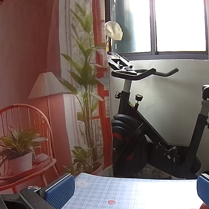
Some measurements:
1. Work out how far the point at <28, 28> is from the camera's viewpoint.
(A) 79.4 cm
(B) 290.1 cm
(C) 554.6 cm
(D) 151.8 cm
A
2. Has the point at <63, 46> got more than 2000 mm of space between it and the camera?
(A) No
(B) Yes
A
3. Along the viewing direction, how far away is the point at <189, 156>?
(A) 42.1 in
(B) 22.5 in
A
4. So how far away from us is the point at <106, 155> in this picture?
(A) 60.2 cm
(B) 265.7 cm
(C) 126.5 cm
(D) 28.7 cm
C
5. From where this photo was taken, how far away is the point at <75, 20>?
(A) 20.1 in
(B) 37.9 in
B
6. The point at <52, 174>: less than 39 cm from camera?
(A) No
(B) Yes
A
